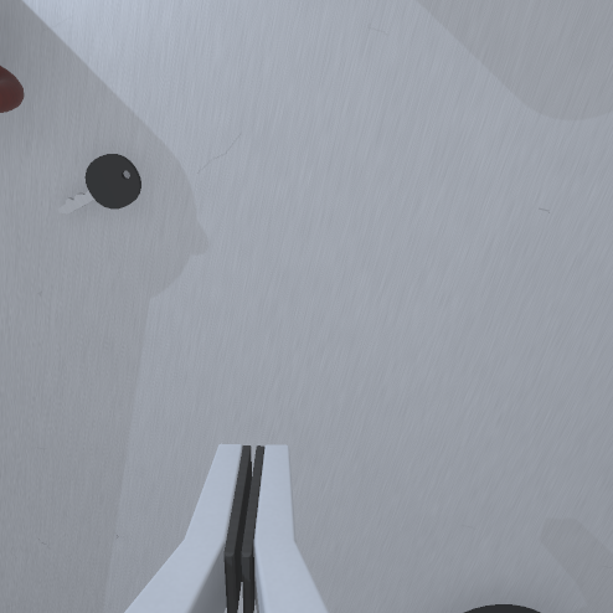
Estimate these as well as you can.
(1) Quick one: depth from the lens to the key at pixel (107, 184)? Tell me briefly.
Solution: 10.3 inches or so.
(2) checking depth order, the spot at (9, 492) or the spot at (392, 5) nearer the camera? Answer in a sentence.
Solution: I'd say the spot at (392, 5).
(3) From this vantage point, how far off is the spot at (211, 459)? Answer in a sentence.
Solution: Its depth is about 12.5 inches.
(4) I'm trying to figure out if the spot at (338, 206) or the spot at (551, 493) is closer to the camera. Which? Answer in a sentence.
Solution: The closer one is the spot at (338, 206).
